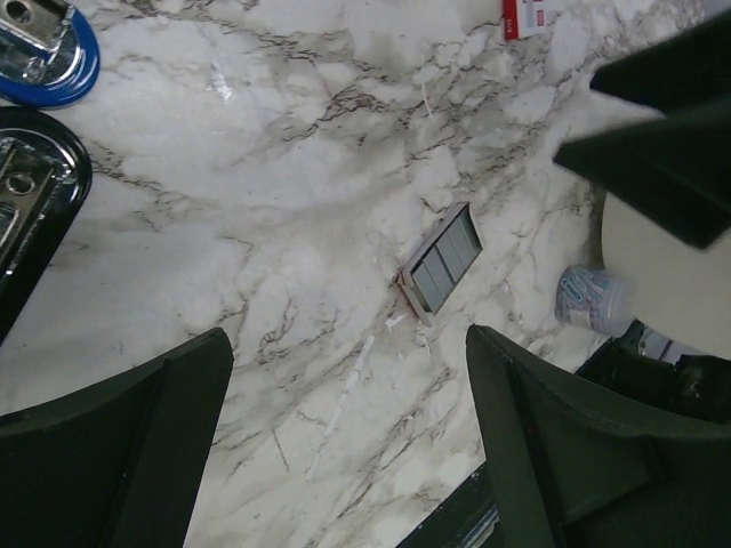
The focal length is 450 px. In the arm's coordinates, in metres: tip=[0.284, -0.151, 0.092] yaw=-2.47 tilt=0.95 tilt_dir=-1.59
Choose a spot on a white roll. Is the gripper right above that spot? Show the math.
White roll: at (657, 274)
Where the gripper would land: (240, 296)
Offset right in the picture ≈ 0.387 m
Offset up in the picture ≈ -0.029 m, ignoring height (the point only appears above the landing spot because of the viewpoint)
Picture right, in the arm's axes = (cos(yaw), sin(yaw)) = (cos(-2.47), sin(-2.47)) = (-0.783, -0.622)
Picture up, in the arm's axes = (-sin(yaw), cos(yaw)) = (0.622, -0.783)
Move = offset right × picture right + offset up × picture up = 0.387 × (-0.783, -0.622) + (-0.029) × (0.622, -0.783) = (-0.321, -0.218) m
New position = tip + move = (0.284, -0.151) + (-0.321, -0.218) = (-0.037, -0.369) m
Length of the move = √((-0.321)² + (-0.218)²) = 0.388 m
Lined up (within 0.02 m)? 0.388 ≥ 0.02, so no
